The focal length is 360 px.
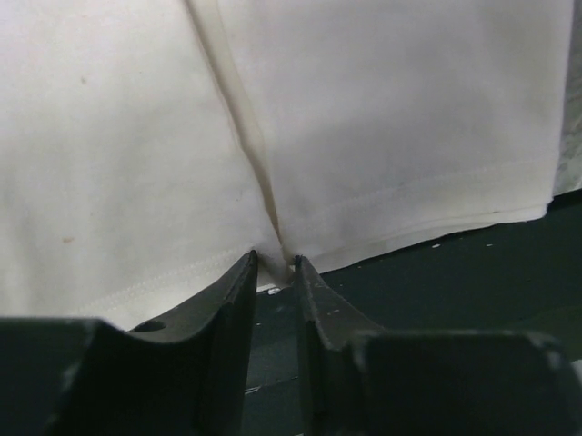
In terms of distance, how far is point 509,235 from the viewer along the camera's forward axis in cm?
16.7

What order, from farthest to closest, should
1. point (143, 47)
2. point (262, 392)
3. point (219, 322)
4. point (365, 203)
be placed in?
point (262, 392)
point (365, 203)
point (143, 47)
point (219, 322)

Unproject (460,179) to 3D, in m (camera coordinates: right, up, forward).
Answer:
(0.069, 0.017, 0.143)

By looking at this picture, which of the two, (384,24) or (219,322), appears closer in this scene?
(219,322)

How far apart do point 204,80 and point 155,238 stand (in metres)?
0.067

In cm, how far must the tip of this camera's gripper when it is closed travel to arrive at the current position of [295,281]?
1.2

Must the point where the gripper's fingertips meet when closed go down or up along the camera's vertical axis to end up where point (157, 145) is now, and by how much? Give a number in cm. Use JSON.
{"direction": "up", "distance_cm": 4.5}

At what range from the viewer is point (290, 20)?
0.378 feet

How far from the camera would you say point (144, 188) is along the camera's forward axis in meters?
0.137

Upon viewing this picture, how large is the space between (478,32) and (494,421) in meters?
0.132

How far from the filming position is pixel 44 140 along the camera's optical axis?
0.123 m

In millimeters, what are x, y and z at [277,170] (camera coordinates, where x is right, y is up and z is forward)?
(-5, 19, 137)

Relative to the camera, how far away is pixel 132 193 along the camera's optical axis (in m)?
0.137

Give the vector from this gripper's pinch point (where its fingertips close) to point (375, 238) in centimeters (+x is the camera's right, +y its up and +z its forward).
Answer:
(4.3, 1.0, 0.4)

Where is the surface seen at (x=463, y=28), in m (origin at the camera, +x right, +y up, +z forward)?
(0.059, 0.065, 0.120)

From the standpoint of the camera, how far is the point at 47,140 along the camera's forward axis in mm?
123

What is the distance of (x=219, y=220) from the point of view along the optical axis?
0.144m

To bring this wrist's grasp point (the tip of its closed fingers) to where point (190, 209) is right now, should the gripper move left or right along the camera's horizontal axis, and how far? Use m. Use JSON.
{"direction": "left", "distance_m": 0.034}

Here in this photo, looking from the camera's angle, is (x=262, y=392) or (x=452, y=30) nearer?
(x=452, y=30)

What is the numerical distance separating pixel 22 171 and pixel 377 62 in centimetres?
13.3

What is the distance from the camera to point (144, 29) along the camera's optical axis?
0.110 m

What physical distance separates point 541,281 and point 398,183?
0.106 metres

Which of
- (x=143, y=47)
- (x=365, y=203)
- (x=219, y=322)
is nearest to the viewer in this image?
(x=219, y=322)

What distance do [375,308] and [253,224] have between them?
0.080m

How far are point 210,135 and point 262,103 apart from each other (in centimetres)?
2.2

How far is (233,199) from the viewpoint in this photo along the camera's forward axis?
0.461 feet
